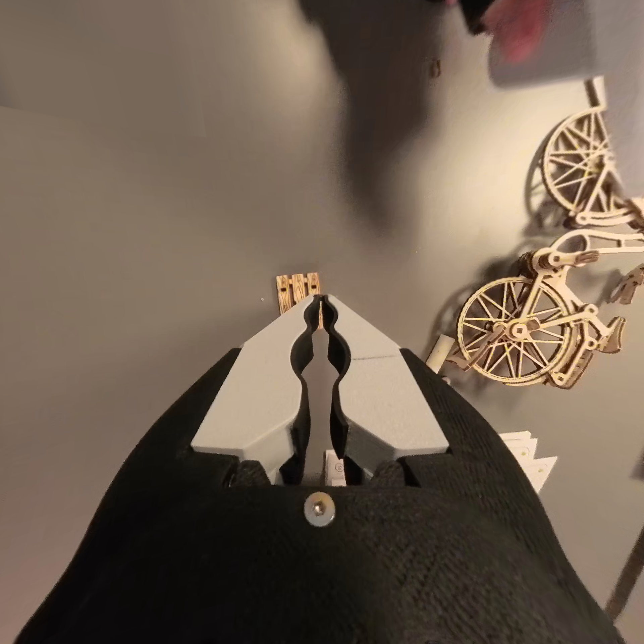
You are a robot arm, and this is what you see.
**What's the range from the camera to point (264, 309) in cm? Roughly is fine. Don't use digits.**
sixteen centimetres

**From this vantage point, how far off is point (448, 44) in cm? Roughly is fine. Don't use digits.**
fifteen centimetres

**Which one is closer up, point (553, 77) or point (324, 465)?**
point (553, 77)

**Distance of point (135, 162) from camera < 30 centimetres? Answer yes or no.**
yes

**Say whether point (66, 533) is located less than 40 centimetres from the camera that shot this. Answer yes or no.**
yes

